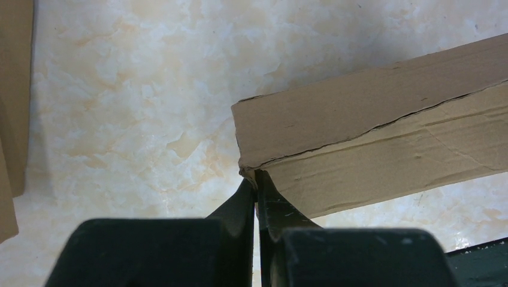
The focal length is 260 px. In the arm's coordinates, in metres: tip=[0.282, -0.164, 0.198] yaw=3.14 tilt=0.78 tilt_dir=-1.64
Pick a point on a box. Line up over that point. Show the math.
Box: at (18, 36)
Where the gripper would land: (248, 145)
Offset right in the picture ≈ -0.251 m
Offset up in the picture ≈ 0.124 m
Picture right, in the arm's axes = (cos(yaw), sin(yaw)) = (cos(3.14), sin(3.14)) = (-1.000, 0.002)
Picture up, in the arm's axes = (-sin(yaw), cos(yaw)) = (-0.002, -1.000)
Move = offset right * picture right + offset up * picture up = -0.251 * (-1.000, 0.002) + 0.124 * (-0.002, -1.000) = (0.251, -0.125) m
Target = tip + move = (0.282, -0.164) + (0.251, -0.125) = (0.533, -0.289) m
Length of the move = sqrt(0.251^2 + (-0.125)^2) = 0.280 m
Lined up before the move (within 0.02 m)? 0.280 >= 0.02, so no
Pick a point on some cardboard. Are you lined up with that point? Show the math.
Cardboard: at (376, 134)
Where the gripper would land: (248, 145)
Offset right in the picture ≈ 0.071 m
Offset up in the picture ≈ 0.024 m
Picture right, in the arm's axes = (cos(yaw), sin(yaw)) = (cos(3.14), sin(3.14)) = (-1.000, 0.002)
Picture up, in the arm's axes = (-sin(yaw), cos(yaw)) = (-0.002, -1.000)
Move = offset right * picture right + offset up * picture up = 0.071 * (-1.000, 0.002) + 0.024 * (-0.002, -1.000) = (-0.071, -0.024) m
Target = tip + move = (0.282, -0.164) + (-0.071, -0.024) = (0.211, -0.188) m
Length of the move = sqrt((-0.071)^2 + (-0.024)^2) = 0.075 m
Lined up (within 0.02 m)? 0.075 >= 0.02, so no
